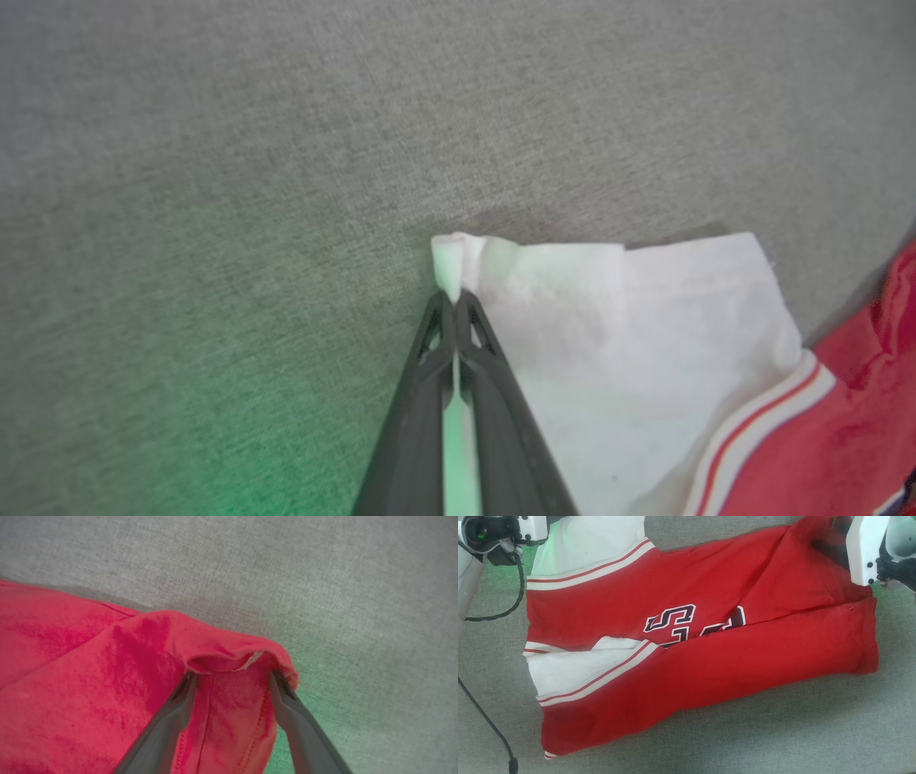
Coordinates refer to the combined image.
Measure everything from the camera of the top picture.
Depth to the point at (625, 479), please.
It's 12.3 centimetres away.

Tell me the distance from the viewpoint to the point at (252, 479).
The depth is 10.0 centimetres.

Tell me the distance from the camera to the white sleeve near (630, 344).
Approximately 12.6 centimetres.

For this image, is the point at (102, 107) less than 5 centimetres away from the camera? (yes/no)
No

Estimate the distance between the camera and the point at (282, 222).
Somewhere near 10.6 centimetres.

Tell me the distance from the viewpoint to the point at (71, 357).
Somewhere near 8.8 centimetres.

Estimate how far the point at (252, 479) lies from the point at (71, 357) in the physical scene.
6.0 centimetres

